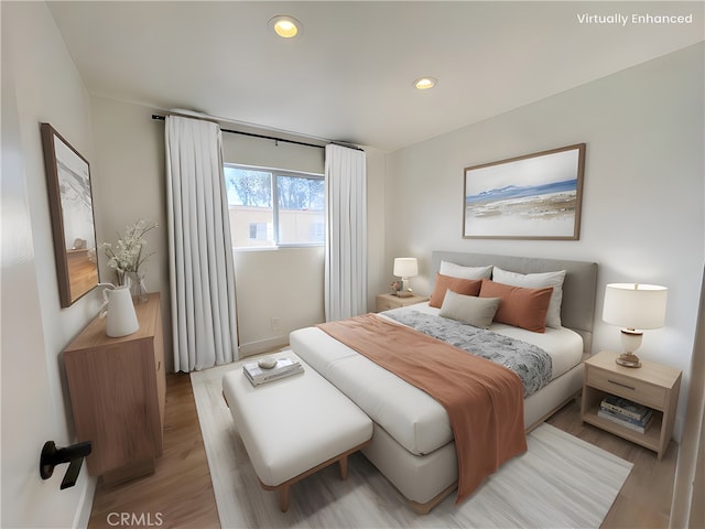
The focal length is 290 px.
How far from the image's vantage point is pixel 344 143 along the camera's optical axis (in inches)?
147

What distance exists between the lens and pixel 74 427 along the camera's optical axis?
151 centimetres

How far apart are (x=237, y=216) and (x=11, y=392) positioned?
114 inches

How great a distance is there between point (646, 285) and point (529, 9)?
195 centimetres

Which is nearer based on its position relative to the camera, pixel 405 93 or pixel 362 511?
pixel 362 511

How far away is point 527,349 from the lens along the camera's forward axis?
2.00 m

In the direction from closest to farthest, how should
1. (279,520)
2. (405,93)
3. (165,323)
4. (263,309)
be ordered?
(279,520)
(405,93)
(165,323)
(263,309)

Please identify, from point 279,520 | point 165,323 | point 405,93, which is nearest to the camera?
point 279,520

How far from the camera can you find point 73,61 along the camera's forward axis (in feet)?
6.35

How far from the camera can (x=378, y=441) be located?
156 centimetres

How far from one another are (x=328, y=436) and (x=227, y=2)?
7.38 feet

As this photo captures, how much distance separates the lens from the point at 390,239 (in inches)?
171

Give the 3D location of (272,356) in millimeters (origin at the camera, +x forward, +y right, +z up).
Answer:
(2117, -585, -674)

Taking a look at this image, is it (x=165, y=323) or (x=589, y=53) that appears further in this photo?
(x=165, y=323)

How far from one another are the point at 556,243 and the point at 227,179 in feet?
10.9

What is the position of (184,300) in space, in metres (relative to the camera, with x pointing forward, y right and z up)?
(2.78, -1.62, -0.34)

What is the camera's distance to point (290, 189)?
11.6ft

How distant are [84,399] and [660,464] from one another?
3.21m

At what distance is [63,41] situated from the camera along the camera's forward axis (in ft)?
5.69

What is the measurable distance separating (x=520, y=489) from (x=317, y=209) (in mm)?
3218

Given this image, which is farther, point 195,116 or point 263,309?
point 263,309

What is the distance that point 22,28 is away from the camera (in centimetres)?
122

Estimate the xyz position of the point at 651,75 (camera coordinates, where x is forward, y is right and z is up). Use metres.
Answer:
(2.00, 2.07, 1.31)
